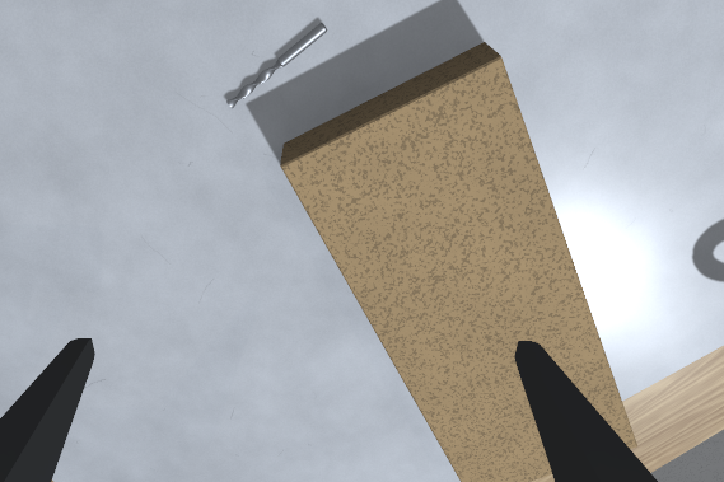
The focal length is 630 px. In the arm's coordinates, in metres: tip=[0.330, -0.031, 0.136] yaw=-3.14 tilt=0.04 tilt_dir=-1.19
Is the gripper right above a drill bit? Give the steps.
Drill bit: pixel (281, 61)
Spot straight below the gripper: (314, 97)
Error right in the image ≈ -0.014 m
Error up in the image ≈ 0.017 m
Image right, in the arm's axes = (cos(yaw), sin(yaw)) = (cos(-3.14), sin(-3.14)) = (-1.000, -0.002)
Image up, in the arm's axes = (-sin(yaw), cos(yaw)) = (0.002, -1.000)
Move = error right × image right + error up × image up = -0.014 × (-1.000, -0.002) + 0.017 × (0.002, -1.000) = (0.014, -0.017) m
Target = tip + move = (0.330, -0.031) + (0.014, -0.017) = (0.344, -0.048) m
Length of the move = √(0.014² + (-0.017)²) = 0.022 m
Lined up (within 0.02 m)? 0.022 ≥ 0.02, so no
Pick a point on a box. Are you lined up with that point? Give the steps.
Box: pixel (456, 260)
Spot straight below the gripper: (314, 97)
Error right in the image ≈ 0.068 m
Error up in the image ≈ -0.066 m
Image right, in the arm's axes = (cos(yaw), sin(yaw)) = (cos(-3.14), sin(-3.14)) = (-1.000, -0.002)
Image up, in the arm's axes = (-sin(yaw), cos(yaw)) = (0.002, -1.000)
Move = error right × image right + error up × image up = 0.068 × (-1.000, -0.002) + (-0.066) × (0.002, -1.000) = (-0.068, 0.066) m
Target = tip + move = (0.330, -0.031) + (-0.068, 0.066) = (0.262, 0.035) m
Length of the move = √((-0.068)² + 0.066²) = 0.095 m
Lined up (within 0.02 m)? 0.095 ≥ 0.02, so no
